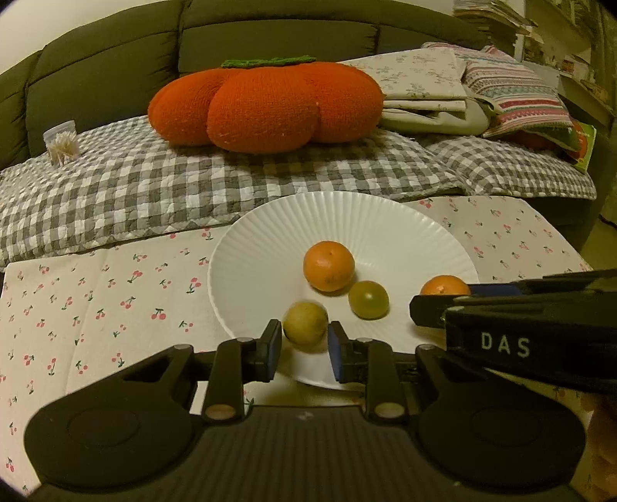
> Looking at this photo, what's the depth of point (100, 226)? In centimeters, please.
Looks like 27.7 centimeters.
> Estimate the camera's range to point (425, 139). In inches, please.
Looks like 20.8 inches.
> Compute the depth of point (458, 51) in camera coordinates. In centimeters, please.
Its depth is about 50.1 centimeters.
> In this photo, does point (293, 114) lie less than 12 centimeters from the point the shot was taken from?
no
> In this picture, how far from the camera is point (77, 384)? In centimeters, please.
That's 16.1 centimeters.
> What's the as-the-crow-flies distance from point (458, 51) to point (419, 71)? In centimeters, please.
Somewhere around 18.1 centimeters.
